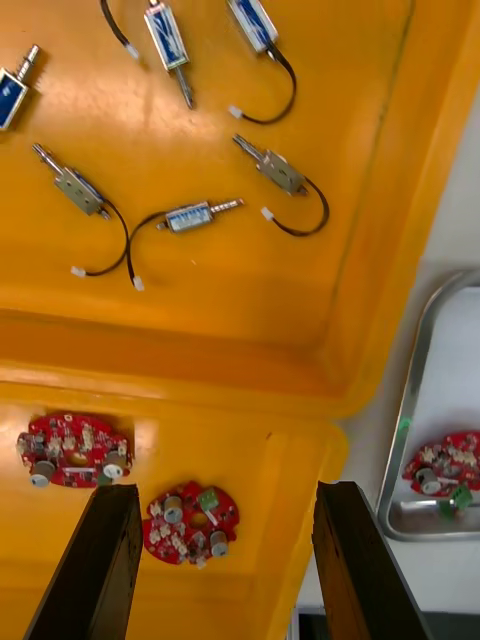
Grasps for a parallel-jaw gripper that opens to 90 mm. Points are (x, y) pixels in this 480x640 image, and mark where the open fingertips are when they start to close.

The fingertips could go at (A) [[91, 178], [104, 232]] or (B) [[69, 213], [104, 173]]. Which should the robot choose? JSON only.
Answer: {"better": "B", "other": "finger_hits_object"}

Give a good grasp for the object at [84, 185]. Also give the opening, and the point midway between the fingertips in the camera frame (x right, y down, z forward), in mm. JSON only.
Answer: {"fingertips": [[55, 200], [93, 160]], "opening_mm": 37, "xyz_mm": [-103, -85, 258]}

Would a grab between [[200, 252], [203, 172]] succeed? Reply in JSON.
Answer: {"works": true}

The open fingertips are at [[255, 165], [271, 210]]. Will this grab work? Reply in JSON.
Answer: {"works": false, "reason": "misses"}

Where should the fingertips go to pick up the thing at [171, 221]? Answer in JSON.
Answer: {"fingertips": [[194, 186], [207, 237]]}

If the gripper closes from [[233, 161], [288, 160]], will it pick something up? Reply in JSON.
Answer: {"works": false, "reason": "finger_hits_object"}

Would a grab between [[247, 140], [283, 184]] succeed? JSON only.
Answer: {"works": false, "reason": "too_narrow"}

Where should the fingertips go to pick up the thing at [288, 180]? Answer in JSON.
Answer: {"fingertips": [[249, 186], [283, 138]]}

